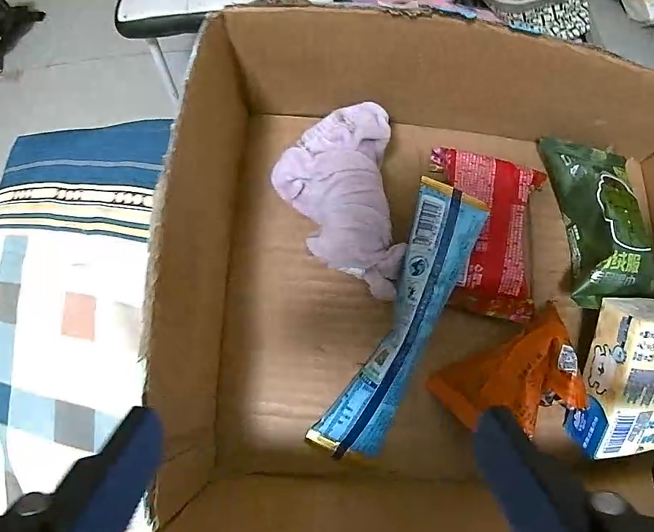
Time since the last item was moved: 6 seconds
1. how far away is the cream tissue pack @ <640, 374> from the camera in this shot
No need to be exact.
194 mm
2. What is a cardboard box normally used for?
Storing or carrying things
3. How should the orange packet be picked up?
Gently, without crushing or tearing it
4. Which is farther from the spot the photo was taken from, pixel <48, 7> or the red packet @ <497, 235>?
pixel <48, 7>
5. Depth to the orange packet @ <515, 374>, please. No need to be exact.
224 mm
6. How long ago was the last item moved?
6 seconds
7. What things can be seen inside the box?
Several packets, a small carton and a lilac cloth-like bundle
